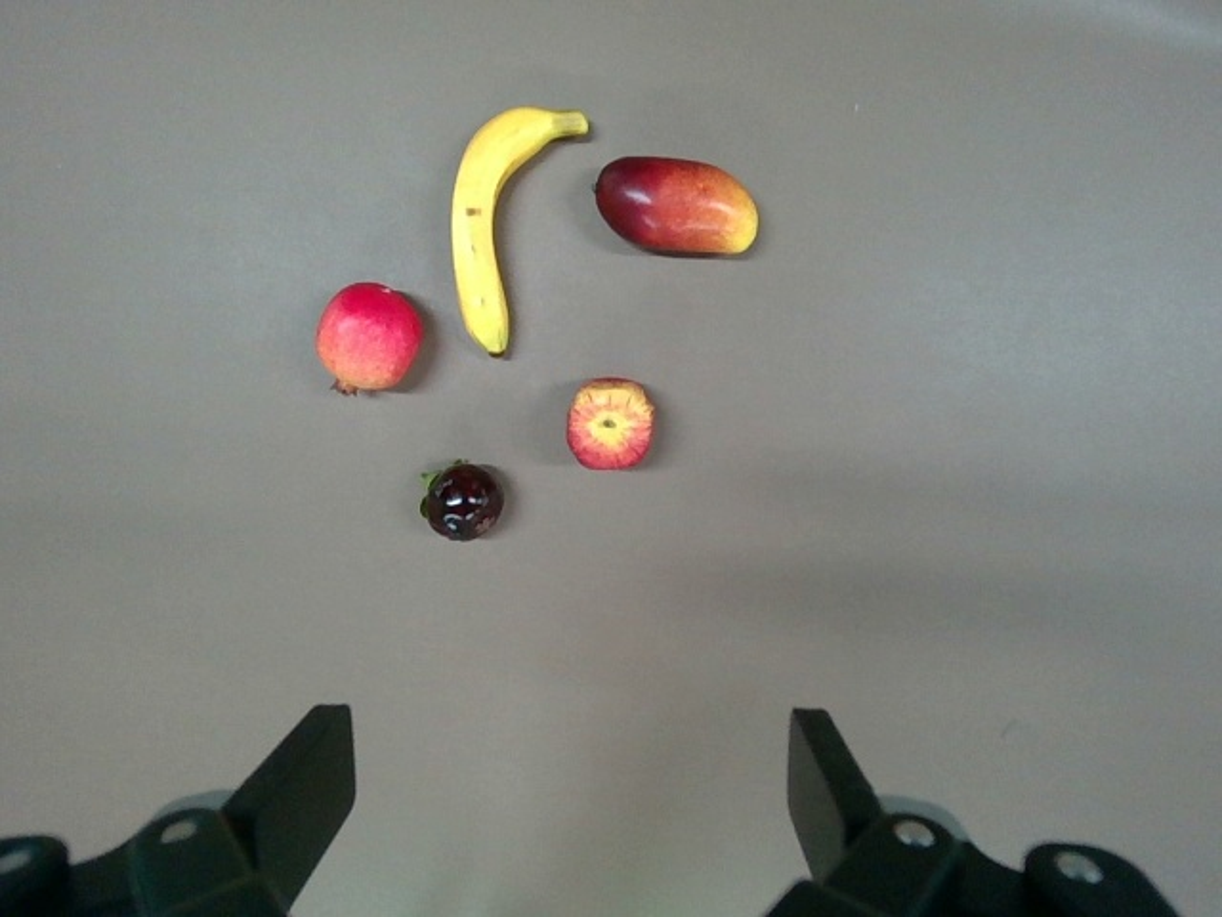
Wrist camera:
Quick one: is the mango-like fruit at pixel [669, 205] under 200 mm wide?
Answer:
yes
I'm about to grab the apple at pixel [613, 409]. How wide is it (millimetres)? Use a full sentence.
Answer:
The estimated width of the apple at pixel [613, 409] is 61 mm.
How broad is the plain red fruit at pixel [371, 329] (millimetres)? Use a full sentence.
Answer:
The estimated width of the plain red fruit at pixel [371, 329] is 71 mm.
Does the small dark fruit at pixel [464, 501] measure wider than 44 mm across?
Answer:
yes
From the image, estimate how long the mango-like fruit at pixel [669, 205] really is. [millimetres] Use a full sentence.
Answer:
Based on the photo, the length of the mango-like fruit at pixel [669, 205] is estimated at 118 mm.
